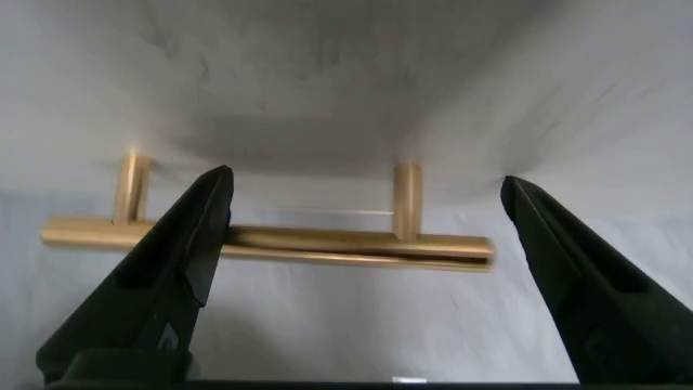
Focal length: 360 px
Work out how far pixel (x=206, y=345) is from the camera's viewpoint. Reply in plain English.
I'd say 52 cm.

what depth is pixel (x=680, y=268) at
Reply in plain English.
Maybe 49 cm.

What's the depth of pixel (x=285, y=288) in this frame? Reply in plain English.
About 50 cm from the camera.

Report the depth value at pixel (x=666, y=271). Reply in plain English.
I'd estimate 49 cm.

